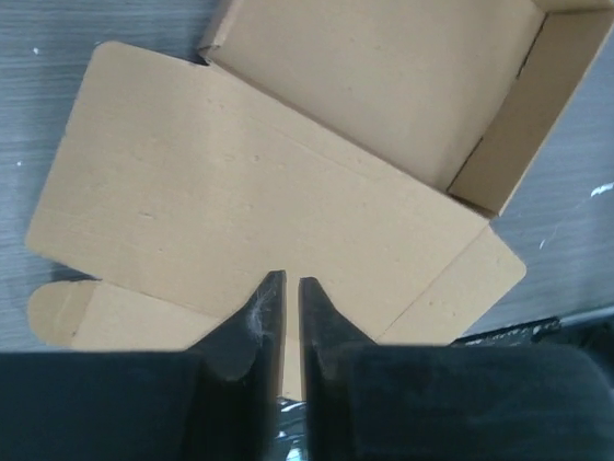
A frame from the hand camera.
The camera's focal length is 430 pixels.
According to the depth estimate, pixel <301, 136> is 276 mm from the camera.
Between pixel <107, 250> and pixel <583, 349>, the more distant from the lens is pixel <583, 349>.
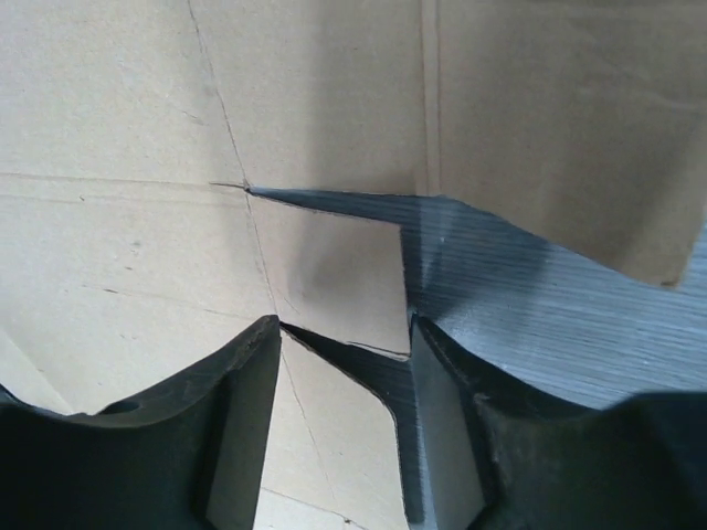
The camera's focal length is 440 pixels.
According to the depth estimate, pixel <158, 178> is 157 mm from the camera.
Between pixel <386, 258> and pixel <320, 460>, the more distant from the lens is pixel <320, 460>.
